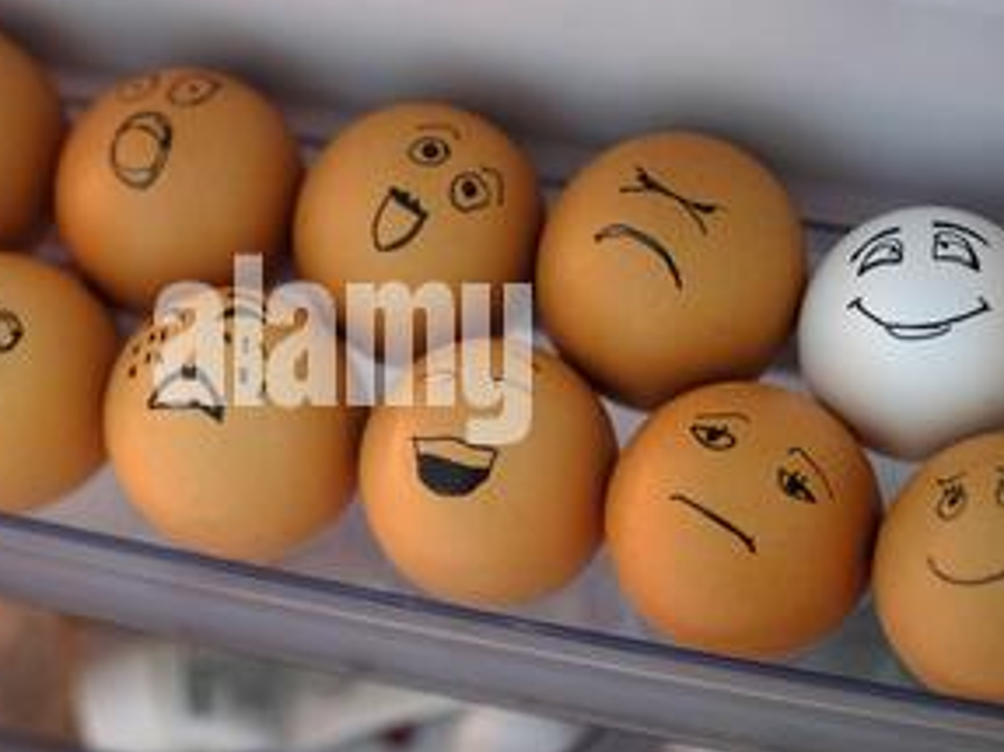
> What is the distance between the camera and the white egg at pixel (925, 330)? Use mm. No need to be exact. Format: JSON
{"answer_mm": 438}
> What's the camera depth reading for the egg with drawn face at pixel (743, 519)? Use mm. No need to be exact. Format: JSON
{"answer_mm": 428}
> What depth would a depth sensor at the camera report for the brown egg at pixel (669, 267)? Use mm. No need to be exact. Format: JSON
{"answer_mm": 447}
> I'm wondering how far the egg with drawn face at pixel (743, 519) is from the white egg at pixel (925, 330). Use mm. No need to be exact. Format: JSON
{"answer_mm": 46}
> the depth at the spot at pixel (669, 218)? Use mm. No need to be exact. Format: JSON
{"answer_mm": 449}
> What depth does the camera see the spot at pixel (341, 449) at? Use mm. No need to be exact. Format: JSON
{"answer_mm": 457}
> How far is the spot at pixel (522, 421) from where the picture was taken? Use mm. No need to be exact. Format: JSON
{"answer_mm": 442}
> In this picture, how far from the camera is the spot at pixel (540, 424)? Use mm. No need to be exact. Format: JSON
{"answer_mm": 442}
